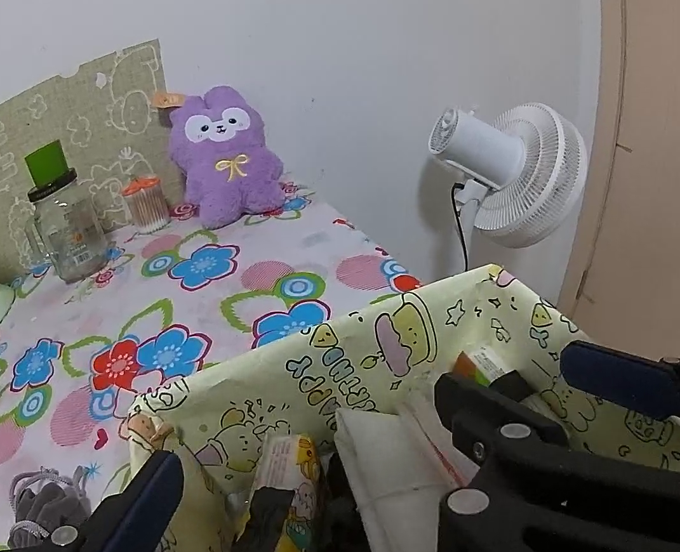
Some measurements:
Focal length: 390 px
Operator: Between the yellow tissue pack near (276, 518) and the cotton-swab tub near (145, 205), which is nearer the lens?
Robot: yellow tissue pack
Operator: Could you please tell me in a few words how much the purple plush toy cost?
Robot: Sorry, the photo can't show that.
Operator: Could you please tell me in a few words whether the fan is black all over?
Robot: No, it's white.
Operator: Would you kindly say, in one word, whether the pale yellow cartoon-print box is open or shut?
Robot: Open
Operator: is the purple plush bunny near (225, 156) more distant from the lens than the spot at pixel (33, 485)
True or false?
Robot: True
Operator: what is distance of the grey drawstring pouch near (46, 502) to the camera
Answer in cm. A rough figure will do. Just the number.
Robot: 16
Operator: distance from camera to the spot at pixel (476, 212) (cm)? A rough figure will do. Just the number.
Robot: 70
